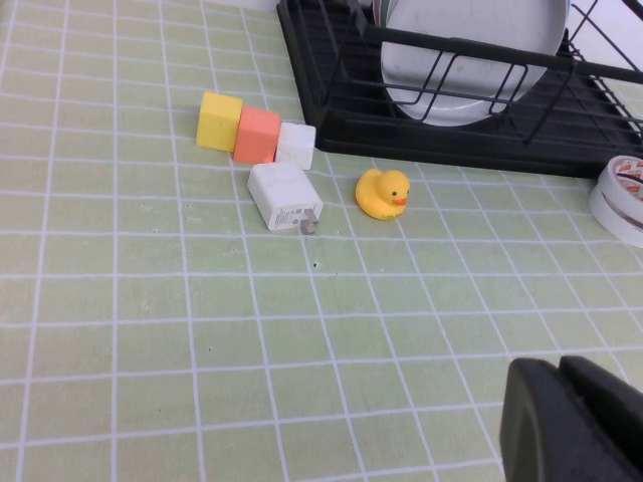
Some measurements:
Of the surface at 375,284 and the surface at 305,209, the surface at 375,284 is lower.
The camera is 34.5 centimetres above the countertop.
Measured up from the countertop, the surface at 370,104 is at 2.2 centimetres.
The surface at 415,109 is 3.4 centimetres above the countertop.
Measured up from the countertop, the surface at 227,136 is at 1.7 centimetres.
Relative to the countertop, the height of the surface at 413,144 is 1.6 centimetres.
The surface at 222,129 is 2.3 centimetres above the countertop.
